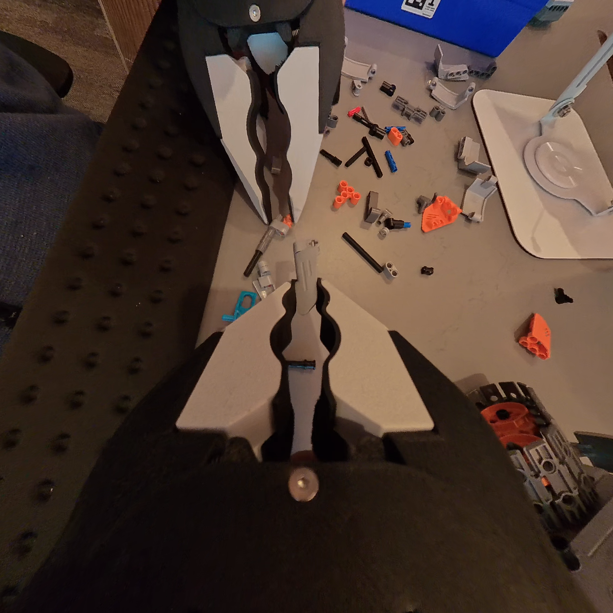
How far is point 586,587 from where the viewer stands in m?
0.09

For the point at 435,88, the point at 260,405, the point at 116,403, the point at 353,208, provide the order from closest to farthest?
the point at 260,405
the point at 116,403
the point at 353,208
the point at 435,88

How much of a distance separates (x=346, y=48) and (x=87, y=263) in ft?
1.15

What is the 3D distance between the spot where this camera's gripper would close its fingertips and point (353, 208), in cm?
12.2

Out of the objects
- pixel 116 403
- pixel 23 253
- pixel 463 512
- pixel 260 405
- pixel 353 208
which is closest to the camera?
pixel 463 512

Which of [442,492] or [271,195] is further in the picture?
[271,195]

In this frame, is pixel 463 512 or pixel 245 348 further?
pixel 245 348

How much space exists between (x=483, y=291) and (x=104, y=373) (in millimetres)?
302

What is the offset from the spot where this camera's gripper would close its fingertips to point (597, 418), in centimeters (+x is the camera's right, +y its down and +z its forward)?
(25.6, 11.4, 7.5)

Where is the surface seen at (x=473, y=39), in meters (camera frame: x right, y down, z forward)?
(0.212, -0.339, 0.326)

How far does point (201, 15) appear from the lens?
14.0 cm

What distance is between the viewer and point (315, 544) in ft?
0.14

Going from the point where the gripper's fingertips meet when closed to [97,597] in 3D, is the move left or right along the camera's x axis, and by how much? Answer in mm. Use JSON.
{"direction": "left", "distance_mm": 31}

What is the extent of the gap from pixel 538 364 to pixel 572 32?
0.56 meters

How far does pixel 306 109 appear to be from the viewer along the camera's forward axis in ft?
0.52

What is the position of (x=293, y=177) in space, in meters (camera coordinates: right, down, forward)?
(-0.009, -0.092, 0.182)

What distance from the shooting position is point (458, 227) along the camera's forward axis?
25.6 centimetres

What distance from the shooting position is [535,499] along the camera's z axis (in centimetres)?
12.4

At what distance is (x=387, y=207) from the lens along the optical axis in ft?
0.81

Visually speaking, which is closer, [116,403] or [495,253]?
[116,403]

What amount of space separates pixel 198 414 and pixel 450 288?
23.7 cm

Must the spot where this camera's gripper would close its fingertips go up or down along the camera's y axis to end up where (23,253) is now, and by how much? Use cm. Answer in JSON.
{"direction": "up", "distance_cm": 2.0}

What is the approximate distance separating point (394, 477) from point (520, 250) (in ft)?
1.01

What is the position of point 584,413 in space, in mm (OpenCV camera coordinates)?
(244, 94, 226)

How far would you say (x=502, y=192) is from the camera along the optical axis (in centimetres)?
27.6

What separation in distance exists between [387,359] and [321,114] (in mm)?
157

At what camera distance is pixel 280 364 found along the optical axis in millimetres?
80
